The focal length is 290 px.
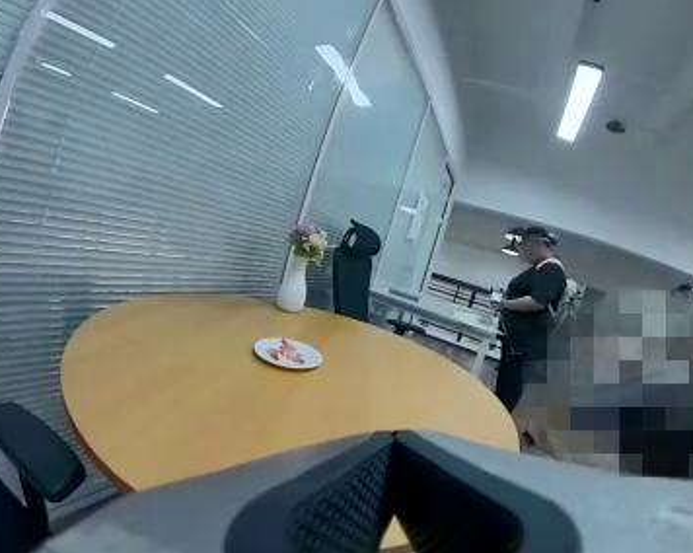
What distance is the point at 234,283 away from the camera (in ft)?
3.539

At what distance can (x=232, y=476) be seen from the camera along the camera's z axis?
69 millimetres

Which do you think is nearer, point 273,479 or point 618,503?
point 618,503

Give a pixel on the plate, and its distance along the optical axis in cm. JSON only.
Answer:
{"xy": [263, 353], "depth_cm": 59.3}

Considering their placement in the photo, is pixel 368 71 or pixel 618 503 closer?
pixel 618 503

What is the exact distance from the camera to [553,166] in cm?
310.2

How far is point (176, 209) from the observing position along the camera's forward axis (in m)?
0.799

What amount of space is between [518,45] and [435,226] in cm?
211.9

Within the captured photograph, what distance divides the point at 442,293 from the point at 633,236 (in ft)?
8.809

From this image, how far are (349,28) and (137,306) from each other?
4.466 feet

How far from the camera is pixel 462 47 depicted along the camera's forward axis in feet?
7.255

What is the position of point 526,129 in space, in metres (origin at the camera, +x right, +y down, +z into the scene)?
(2.167, -1.833, 2.985)

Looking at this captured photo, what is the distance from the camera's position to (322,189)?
4.403 feet

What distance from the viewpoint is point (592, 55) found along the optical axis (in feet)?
5.150

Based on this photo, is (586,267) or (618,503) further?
(586,267)

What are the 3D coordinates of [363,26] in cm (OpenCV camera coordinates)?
(4.9, -119.7, 115.8)

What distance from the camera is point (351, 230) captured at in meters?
1.467

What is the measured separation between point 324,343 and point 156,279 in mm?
532
